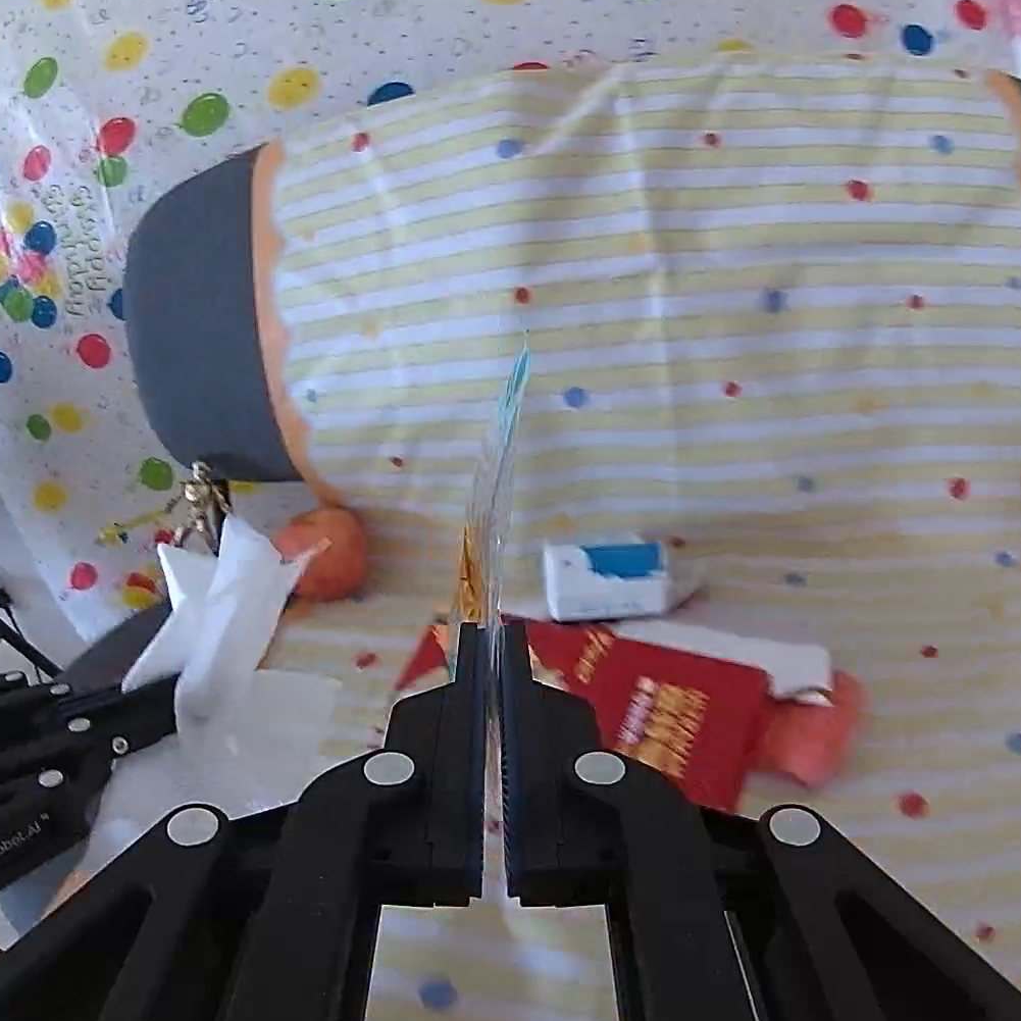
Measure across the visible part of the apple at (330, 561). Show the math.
Physical span ≈ 7.4 cm
Opposite edges: (310, 511), (346, 599)
Apparent span = √((346 − 310)² + (599 − 511)²) = 95 px
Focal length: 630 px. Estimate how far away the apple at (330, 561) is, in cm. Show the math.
Depth = focal length × physical span ÷ apparent span = 630 × 7.4 ÷ 95 = 49.1 cm
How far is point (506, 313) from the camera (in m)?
0.374
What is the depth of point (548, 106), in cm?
34.6
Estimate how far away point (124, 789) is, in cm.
14.3
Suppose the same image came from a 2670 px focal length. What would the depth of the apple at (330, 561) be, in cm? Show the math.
Depth = focal length × physical span ÷ apparent span = 2670 × 7.4 ÷ 95 = 208.0 cm
